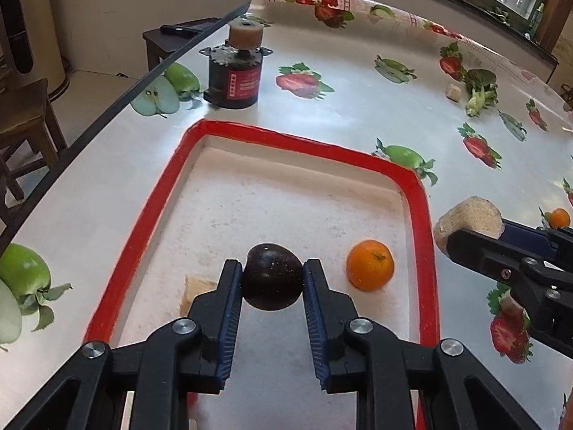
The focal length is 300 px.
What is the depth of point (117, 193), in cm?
22.5
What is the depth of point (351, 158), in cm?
26.0
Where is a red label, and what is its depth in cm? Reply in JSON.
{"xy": [243, 84], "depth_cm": 30.2}
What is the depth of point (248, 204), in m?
0.240
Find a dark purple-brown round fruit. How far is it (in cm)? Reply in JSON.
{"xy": [274, 270], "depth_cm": 11.5}
